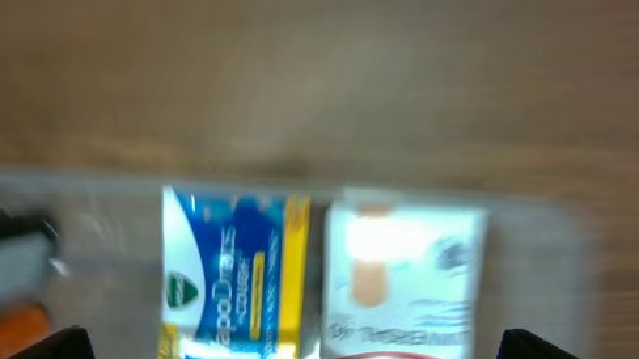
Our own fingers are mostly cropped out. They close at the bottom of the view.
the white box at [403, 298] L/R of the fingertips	right
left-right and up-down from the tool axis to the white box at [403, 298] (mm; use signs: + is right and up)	[58, -65]
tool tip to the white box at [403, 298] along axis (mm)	104
